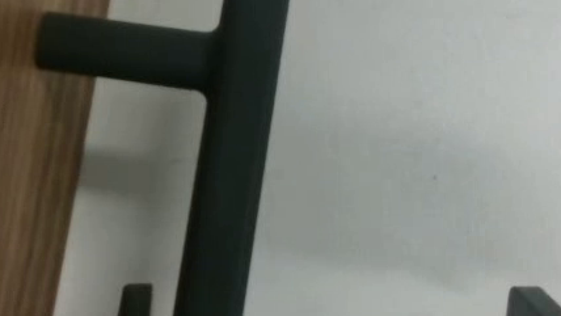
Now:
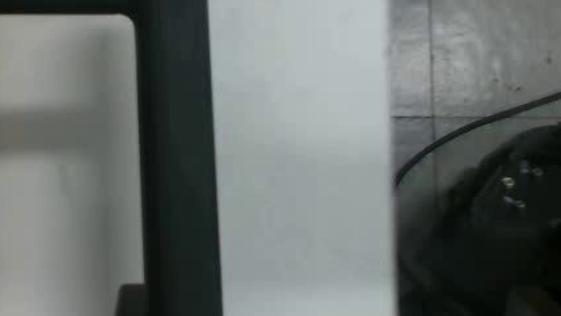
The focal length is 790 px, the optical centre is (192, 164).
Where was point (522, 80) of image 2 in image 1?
out of view
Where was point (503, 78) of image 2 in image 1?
out of view
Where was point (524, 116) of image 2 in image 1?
out of view
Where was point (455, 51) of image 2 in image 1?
out of view
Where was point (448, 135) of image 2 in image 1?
out of view
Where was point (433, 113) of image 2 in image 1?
out of view
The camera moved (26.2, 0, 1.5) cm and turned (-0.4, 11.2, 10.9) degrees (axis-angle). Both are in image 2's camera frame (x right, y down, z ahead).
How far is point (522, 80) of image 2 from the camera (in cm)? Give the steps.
Same point in image 1: out of view, so can't triangulate
Depth by eye: about 85.2 cm
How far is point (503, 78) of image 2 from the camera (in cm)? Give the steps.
Same point in image 1: out of view, so can't triangulate
Depth by eye: about 85.2 cm
